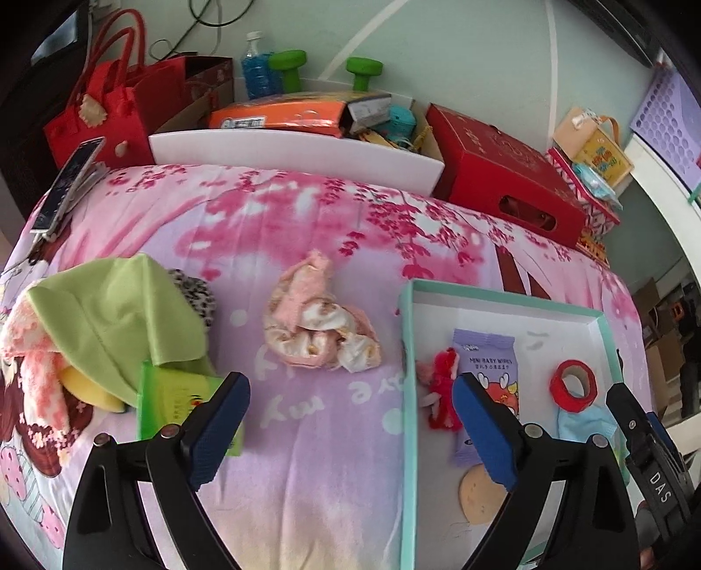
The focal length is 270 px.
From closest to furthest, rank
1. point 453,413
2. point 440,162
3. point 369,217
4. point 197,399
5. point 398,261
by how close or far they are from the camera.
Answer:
point 197,399
point 453,413
point 398,261
point 369,217
point 440,162

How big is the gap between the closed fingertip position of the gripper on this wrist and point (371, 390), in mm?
59

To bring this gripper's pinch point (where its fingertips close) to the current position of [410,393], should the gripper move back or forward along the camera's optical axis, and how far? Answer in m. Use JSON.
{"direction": "forward", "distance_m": 0.032}

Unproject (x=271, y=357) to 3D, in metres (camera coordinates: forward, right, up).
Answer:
(0.180, -0.054, -0.039)

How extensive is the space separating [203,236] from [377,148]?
0.218 meters

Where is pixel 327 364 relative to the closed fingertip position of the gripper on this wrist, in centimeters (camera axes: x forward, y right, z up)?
(4.0, -1.4, -0.5)

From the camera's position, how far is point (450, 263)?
0.256 metres

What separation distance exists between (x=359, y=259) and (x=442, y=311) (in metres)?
0.085

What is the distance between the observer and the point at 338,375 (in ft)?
0.599

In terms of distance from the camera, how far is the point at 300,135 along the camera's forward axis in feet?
0.896

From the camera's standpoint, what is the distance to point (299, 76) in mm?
425

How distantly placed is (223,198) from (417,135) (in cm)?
37.7

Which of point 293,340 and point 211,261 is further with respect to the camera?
point 211,261

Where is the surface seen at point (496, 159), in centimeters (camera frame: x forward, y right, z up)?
(34.1, 23.6, 22.8)

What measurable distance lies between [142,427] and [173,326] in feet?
0.203

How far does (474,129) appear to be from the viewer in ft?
1.317

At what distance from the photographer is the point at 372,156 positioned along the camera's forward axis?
29.2 cm

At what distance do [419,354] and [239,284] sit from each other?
15.2 cm

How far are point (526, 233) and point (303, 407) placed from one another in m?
0.369

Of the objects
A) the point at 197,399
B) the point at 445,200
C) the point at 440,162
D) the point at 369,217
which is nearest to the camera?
the point at 197,399

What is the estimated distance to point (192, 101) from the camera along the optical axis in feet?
1.025

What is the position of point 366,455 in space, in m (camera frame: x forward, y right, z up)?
(0.157, 0.011, -0.101)

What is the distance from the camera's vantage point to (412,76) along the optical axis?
41.0cm

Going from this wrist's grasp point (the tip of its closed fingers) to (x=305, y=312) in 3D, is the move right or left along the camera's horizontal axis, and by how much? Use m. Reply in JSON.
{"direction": "left", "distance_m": 0.026}

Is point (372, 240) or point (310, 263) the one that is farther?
point (372, 240)

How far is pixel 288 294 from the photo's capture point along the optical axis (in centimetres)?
16.9

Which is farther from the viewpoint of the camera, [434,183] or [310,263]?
[434,183]
